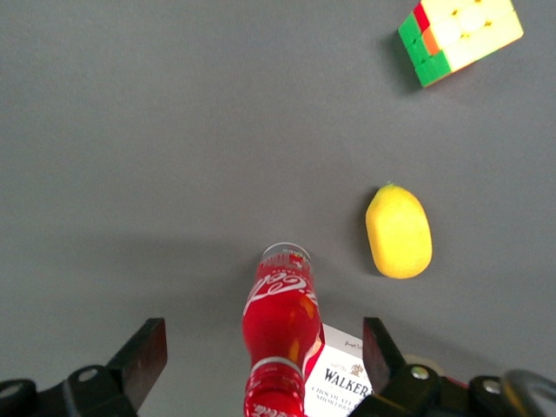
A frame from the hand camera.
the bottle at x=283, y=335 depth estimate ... 18.4 cm.
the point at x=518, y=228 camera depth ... 31.8 cm.
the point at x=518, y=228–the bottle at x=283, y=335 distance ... 26.8 cm.
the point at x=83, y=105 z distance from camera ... 30.5 cm.
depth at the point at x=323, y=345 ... 30.1 cm.
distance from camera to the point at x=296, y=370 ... 16.5 cm.
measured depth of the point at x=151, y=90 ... 30.2 cm.
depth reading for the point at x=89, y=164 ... 31.3 cm.
